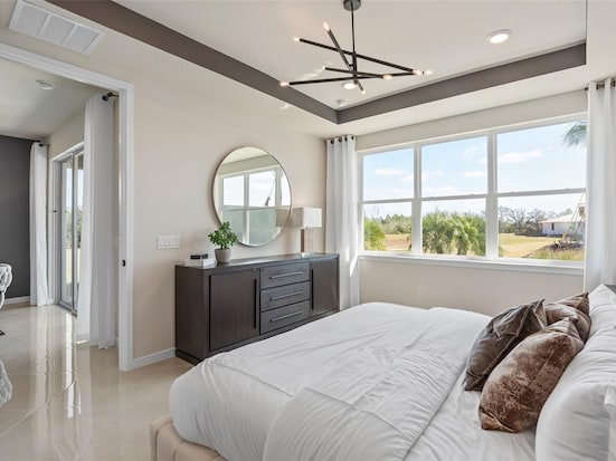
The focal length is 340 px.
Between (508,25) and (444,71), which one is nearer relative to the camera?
(508,25)

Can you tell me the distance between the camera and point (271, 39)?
279cm

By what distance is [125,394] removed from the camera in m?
2.54

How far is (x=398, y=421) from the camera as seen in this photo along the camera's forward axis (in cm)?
108

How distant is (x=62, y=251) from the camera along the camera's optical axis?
17.9 feet

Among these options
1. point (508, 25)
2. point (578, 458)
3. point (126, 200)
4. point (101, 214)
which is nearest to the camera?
point (578, 458)

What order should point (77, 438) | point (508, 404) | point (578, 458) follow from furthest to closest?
point (77, 438)
point (508, 404)
point (578, 458)

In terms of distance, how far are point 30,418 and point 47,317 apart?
301cm

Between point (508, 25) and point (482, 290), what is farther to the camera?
point (482, 290)

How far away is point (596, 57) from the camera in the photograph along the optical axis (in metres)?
2.60

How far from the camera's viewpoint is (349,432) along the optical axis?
104cm

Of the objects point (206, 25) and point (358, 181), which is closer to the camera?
point (206, 25)

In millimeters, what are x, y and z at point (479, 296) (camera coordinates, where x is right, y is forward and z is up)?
(1964, 3845, -755)

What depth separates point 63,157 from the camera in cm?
517

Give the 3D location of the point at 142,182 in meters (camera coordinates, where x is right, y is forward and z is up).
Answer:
(-1.45, 3.07, 0.42)

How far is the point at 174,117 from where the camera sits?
3310 millimetres

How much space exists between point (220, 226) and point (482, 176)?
10.0 feet

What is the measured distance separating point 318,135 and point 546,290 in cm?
339

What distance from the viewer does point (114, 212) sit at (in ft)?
11.8

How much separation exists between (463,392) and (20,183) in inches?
272

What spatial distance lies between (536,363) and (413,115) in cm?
348

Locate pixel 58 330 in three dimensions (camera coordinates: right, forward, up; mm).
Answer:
(-2878, 4088, -1164)

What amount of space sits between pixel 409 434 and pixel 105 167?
3.67 m
